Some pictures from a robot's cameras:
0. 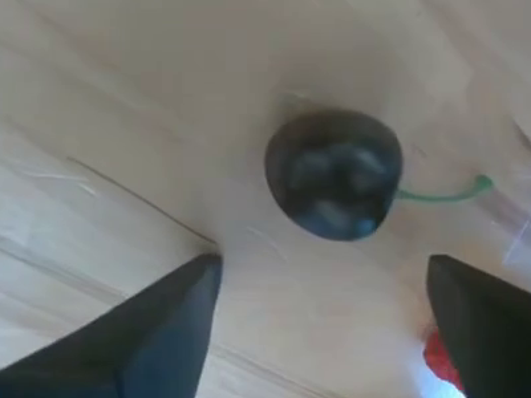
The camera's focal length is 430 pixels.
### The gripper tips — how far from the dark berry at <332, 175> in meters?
0.034 meters

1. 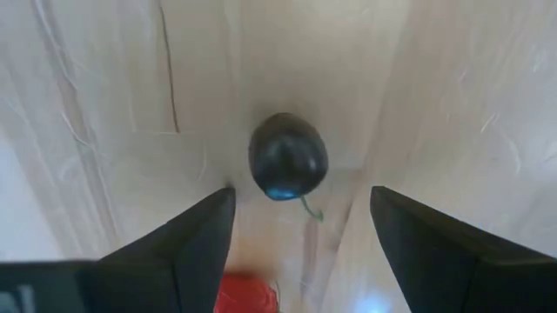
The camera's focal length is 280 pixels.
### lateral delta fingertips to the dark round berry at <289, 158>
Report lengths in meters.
0.007 meters left

